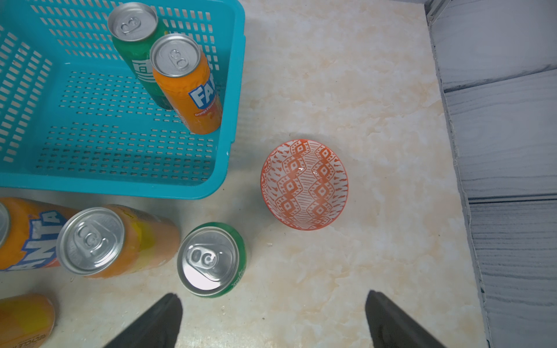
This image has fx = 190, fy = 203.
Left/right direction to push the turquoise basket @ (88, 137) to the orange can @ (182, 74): right.
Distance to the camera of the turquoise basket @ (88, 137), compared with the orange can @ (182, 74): farther.
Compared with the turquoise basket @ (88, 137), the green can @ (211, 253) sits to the right in the photo.
